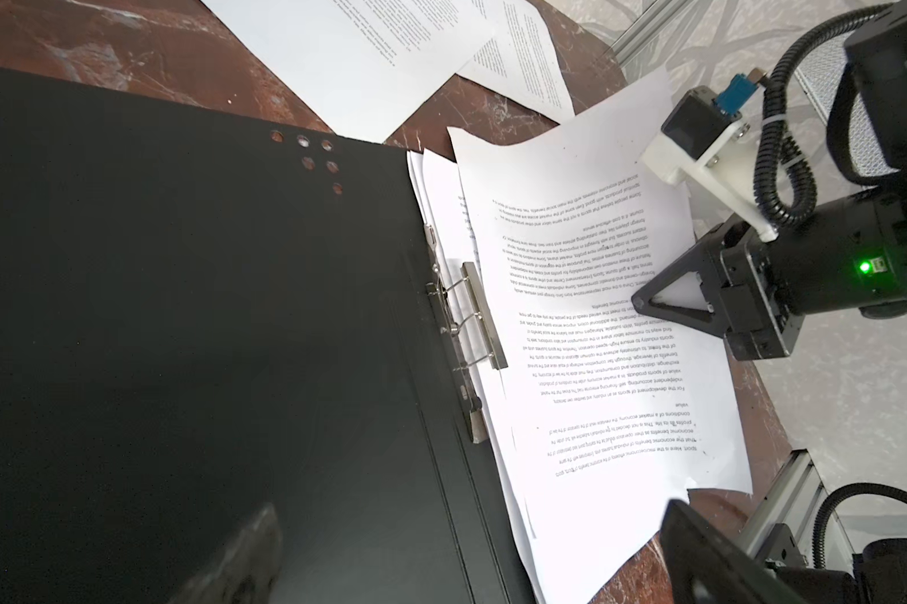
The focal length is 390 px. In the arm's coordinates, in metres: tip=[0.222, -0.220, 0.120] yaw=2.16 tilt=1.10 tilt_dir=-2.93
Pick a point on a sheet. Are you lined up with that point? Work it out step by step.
Sheet: pixel (362, 31)
Spot straight below the gripper: (320, 530)
Error right in the image ~ -0.030 m, ignoring height (the point only appears right of the landing spot because of the viewpoint)
Error up in the image ~ 0.328 m
Image right, in the arm's axes = (cos(yaw), sin(yaw)) = (cos(2.16), sin(2.16)) = (-0.556, 0.831)
Image up, in the arm's axes = (-sin(yaw), cos(yaw)) = (-0.831, -0.556)
Move = error right * image right + error up * image up = -0.030 * (-0.556, 0.831) + 0.328 * (-0.831, -0.556) = (-0.256, -0.207) m
Target = tip + move = (0.222, -0.220) + (-0.256, -0.207) = (-0.034, -0.427) m
Length of the move = sqrt((-0.256)**2 + (-0.207)**2) = 0.329 m
Lined up (within 0.02 m)? 0.329 >= 0.02, so no
